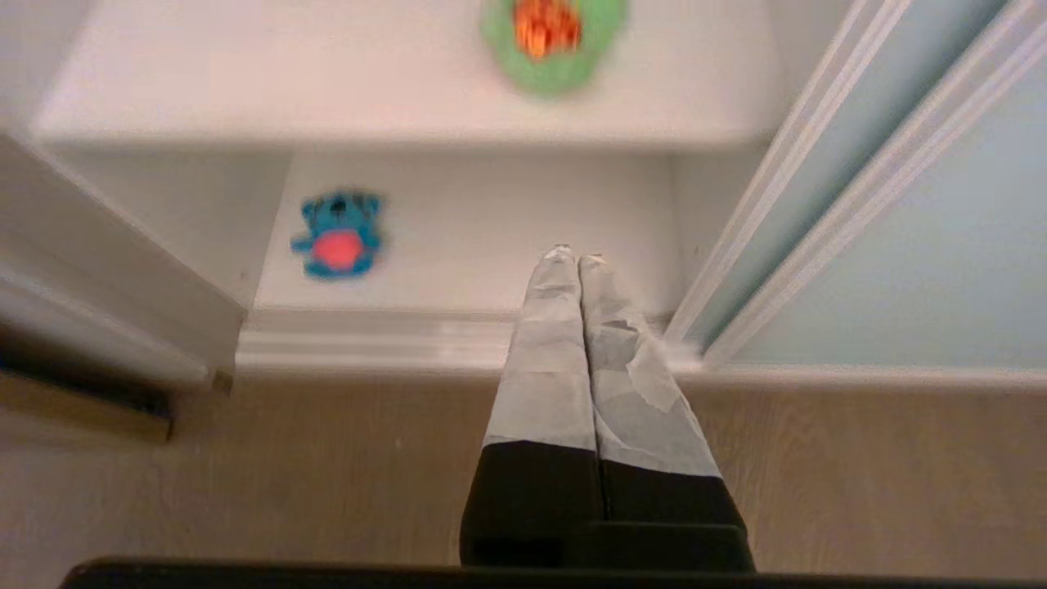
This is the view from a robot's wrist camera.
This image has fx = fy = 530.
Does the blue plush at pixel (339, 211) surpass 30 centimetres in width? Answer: no
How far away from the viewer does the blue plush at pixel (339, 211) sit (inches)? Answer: about 37.3 inches
